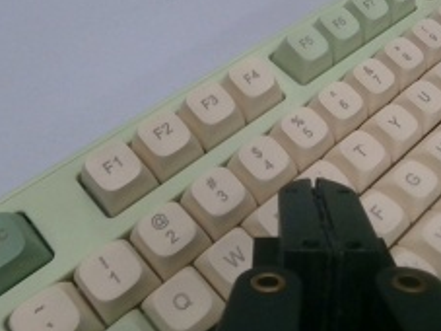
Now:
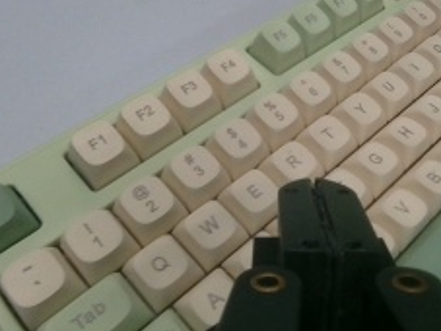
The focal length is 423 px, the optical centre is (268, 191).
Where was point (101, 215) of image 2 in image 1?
[118, 246]
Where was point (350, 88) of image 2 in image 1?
[383, 99]
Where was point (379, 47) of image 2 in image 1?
[413, 53]
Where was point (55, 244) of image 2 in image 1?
[69, 278]
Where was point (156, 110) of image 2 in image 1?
[175, 127]
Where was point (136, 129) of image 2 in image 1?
[154, 149]
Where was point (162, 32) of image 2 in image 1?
[177, 35]
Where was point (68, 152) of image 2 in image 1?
[82, 175]
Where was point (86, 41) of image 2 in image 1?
[98, 46]
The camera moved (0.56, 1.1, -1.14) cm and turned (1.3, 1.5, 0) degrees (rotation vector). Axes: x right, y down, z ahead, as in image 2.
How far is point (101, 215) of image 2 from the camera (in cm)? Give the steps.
Same point in image 1: (118, 246)
Lens distortion: small
Without the rotation = (118, 246) rotated by (-1.3, -1.5, 0) degrees = (105, 256)
Shift in y = 256 − 215 = 41 px
Pixels from centre = 256 − 191 = 65 px
Depth = (focal length × move down − pixels from centre × move ahead) / shift = (423 × 1.1 − 65 × (-1.14)) / 41 = (465.3 − (-74.1)) / 41 = 539.4 / 41 = 13.2 cm
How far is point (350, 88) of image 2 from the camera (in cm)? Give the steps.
Same point in image 1: (383, 99)
Lens distortion: small
Without the rotation = (383, 99) rotated by (-1.3, -1.5, 0) degrees = (371, 110)
Shift in y = 110 − 88 = 22 px
Pixels from centre = 110 − 191 = -81 px
Depth = (focal length × move down − pixels from centre × move ahead) / shift = (423 × 1.1 − (-81) × (-1.14)) / 22 = (465.3 − 92.34) / 22 = 372.96 / 22 = 17.0 cm
